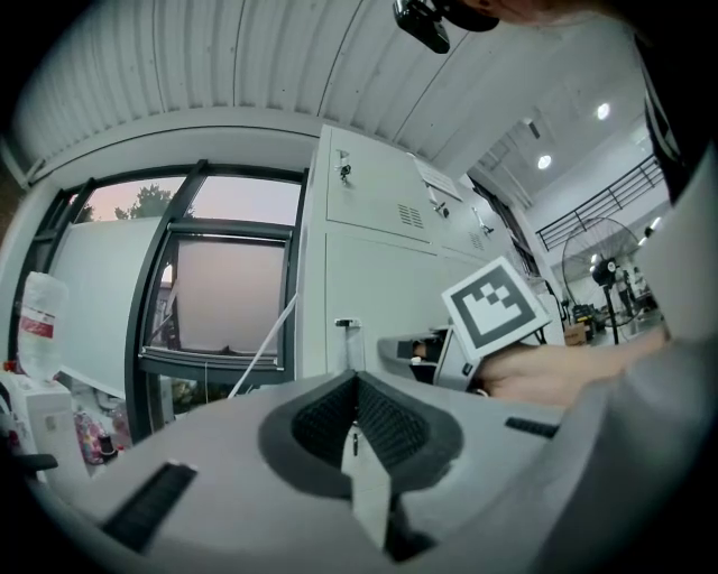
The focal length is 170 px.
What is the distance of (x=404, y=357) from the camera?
17.6cm

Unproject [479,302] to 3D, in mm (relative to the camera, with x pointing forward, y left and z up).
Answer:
(119, -97, -12)

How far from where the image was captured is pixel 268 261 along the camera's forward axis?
1.019 metres

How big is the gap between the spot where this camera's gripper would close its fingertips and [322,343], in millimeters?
125

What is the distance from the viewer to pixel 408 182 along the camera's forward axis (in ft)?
1.498

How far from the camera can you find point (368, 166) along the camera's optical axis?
0.411 m

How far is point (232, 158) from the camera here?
100.6 centimetres

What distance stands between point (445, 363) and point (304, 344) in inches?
6.58

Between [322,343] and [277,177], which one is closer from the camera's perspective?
[322,343]

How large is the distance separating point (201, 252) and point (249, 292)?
0.440m

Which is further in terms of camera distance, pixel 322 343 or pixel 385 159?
pixel 385 159

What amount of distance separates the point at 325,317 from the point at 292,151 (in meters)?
1.482

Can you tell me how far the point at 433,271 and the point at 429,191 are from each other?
0.316 m

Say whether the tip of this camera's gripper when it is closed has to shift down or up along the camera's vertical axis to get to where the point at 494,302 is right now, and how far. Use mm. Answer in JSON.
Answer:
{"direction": "up", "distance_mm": 42}

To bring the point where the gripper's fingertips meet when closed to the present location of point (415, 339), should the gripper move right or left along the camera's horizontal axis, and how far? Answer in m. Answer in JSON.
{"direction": "right", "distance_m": 0.052}

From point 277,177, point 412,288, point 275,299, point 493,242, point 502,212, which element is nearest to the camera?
point 412,288

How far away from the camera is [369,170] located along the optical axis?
15.86 inches

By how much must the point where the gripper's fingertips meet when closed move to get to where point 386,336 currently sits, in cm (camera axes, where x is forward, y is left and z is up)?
(14.7, -3.6, -2.5)

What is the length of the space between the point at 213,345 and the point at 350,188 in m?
1.135

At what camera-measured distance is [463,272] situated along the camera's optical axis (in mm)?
398

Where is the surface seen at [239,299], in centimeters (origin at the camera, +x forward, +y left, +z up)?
(91.5, 72.8, -7.9)

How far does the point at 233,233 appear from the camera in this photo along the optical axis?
0.901 m

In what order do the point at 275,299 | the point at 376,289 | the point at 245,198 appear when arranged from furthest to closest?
the point at 245,198, the point at 275,299, the point at 376,289

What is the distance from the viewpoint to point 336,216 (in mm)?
304

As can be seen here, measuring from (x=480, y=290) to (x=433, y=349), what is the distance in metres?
0.072

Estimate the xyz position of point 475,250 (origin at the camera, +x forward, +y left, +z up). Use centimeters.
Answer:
(46.9, -37.0, 11.6)

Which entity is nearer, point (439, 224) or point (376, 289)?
point (376, 289)
